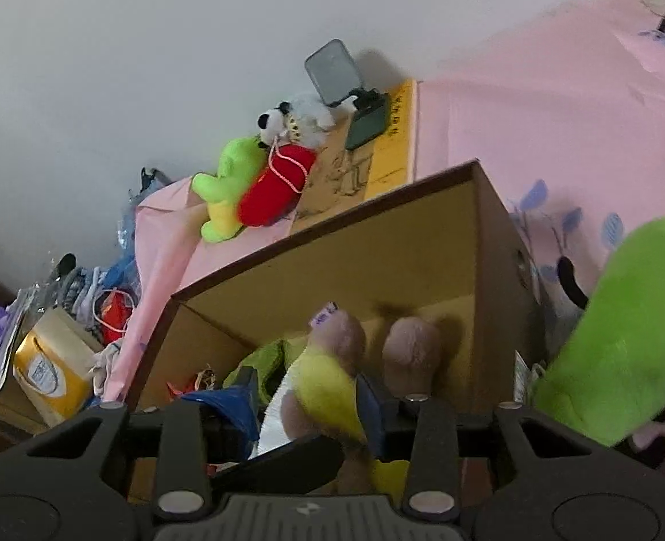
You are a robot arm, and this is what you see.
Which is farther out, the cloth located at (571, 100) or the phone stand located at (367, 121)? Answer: The phone stand sits farther back.
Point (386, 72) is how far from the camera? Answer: That's 597 millimeters.
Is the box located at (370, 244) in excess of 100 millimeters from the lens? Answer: Yes.
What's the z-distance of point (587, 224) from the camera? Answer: The depth is 268 millimeters.
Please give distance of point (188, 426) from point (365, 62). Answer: roughly 625 millimeters
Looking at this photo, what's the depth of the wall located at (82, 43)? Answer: Its depth is about 612 millimeters.
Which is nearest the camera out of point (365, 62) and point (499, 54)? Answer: Going with point (499, 54).
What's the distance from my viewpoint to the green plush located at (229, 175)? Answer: Around 665 millimeters.
